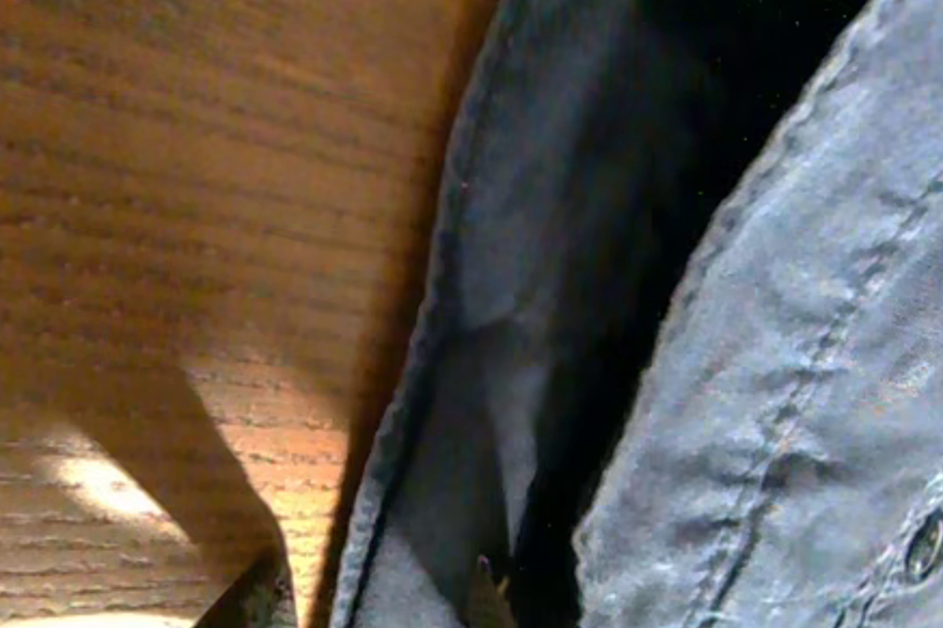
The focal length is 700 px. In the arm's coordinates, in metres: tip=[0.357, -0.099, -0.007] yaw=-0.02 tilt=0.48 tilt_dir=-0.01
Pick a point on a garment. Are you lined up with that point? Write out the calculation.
Garment: pixel (853, 266)
Spot straight below the gripper: (365, 577)
Offset right in the picture ≈ 0.097 m
Offset up in the picture ≈ 0.030 m
Picture right, in the arm's axes = (cos(yaw), sin(yaw)) = (cos(-0.02), sin(-0.02)) = (1.000, -0.020)
Picture up, in the arm's axes = (-sin(yaw), cos(yaw)) = (0.020, 1.000)
Move = offset right * picture right + offset up * picture up = 0.097 * (1.000, -0.020) + 0.030 * (0.020, 1.000) = (0.098, 0.028) m
Goal = tip + move = (0.357, -0.099) + (0.098, 0.028) = (0.455, -0.071) m
Distance to move = sqrt(0.098^2 + 0.028^2) = 0.102 m
Lined up (within 0.02 m)? 0.102 >= 0.02, so no
